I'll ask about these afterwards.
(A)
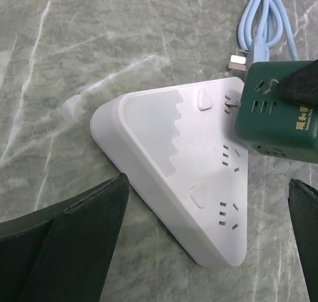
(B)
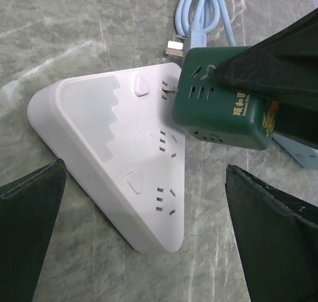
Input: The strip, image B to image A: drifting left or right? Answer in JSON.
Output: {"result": "right"}
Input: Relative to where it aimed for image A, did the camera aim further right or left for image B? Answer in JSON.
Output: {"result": "right"}
